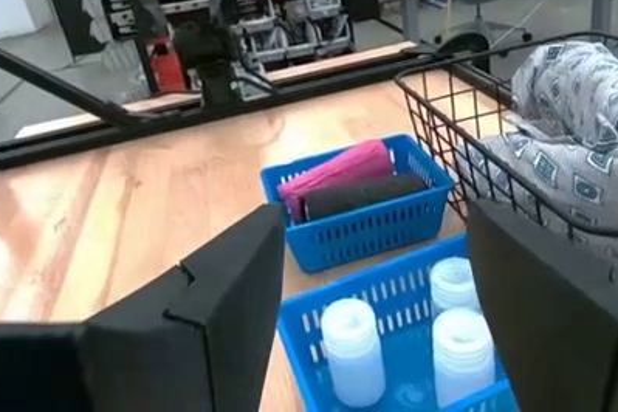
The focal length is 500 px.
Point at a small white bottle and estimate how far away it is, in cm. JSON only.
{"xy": [352, 344], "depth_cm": 29.3}
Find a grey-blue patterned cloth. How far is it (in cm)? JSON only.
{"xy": [597, 146], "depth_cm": 30.0}
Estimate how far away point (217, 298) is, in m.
0.064
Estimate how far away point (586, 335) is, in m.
0.065
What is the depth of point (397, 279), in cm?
34.5
